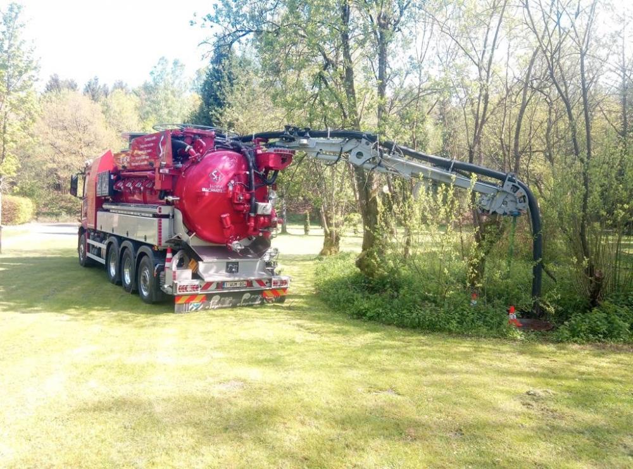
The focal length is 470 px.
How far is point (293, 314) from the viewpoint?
8.41 meters

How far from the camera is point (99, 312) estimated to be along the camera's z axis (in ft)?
27.4

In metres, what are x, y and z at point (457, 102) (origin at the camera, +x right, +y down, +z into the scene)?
(3.99, -3.71, 13.30)

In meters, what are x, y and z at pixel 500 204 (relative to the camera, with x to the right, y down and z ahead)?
(3.13, -0.52, 8.02)

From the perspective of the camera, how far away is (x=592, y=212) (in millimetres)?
7250

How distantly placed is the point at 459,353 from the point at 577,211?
10.1 ft

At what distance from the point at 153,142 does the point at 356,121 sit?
4328 millimetres

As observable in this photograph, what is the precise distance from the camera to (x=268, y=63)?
11383 millimetres

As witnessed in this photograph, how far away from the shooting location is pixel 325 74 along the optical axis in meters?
11.4

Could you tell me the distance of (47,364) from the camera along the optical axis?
217 inches

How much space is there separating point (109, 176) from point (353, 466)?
10.3 m

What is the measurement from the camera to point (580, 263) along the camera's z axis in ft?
24.3

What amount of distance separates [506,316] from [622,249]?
207 centimetres

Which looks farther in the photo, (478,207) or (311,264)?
(311,264)

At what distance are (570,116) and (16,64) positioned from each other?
17.8 metres

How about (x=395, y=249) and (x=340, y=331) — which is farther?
(x=395, y=249)

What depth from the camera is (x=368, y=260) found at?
10.2 metres

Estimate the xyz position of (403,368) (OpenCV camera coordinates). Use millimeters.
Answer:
(1035, 1588, 5609)

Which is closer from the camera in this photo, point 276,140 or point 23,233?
point 276,140

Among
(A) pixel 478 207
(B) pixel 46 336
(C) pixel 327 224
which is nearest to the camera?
(B) pixel 46 336

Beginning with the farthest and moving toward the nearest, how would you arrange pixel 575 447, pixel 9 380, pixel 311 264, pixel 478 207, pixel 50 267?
pixel 311 264 > pixel 50 267 > pixel 478 207 > pixel 9 380 > pixel 575 447

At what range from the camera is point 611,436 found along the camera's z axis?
3936mm

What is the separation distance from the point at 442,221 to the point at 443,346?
2239 millimetres
